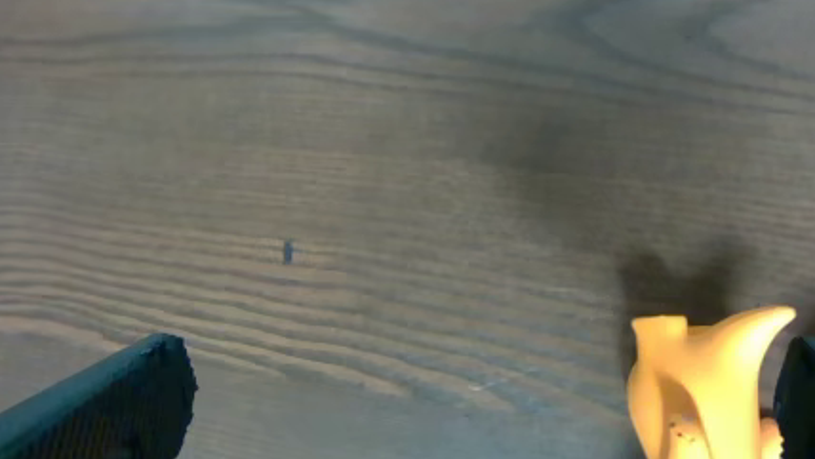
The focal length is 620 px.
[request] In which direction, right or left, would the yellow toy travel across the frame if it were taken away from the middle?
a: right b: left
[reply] a
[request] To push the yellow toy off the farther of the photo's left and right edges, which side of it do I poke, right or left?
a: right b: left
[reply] a
